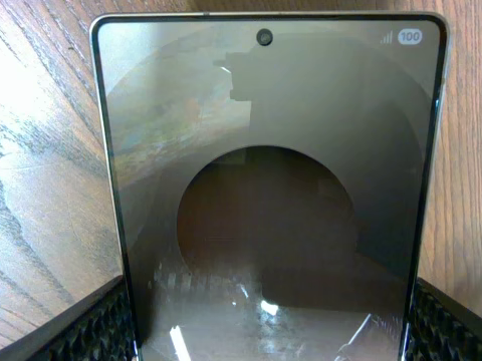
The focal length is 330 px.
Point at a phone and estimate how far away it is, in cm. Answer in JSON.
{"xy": [270, 109], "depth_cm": 7.7}
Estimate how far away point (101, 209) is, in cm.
18.7
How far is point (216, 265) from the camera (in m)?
0.089
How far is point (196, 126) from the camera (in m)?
0.079
